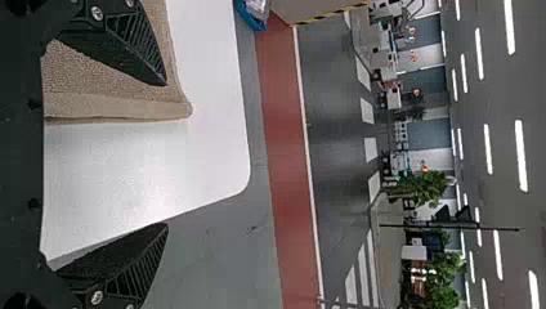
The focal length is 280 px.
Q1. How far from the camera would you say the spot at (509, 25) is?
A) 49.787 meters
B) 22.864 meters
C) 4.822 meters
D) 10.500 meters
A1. C

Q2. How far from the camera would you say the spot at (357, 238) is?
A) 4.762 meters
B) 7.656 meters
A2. A

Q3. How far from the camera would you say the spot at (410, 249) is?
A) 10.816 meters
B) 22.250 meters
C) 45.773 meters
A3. A

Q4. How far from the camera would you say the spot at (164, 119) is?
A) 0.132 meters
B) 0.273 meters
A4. B

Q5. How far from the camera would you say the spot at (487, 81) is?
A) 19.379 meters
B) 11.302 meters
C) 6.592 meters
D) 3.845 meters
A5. C

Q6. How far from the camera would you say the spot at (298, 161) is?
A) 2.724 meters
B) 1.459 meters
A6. A

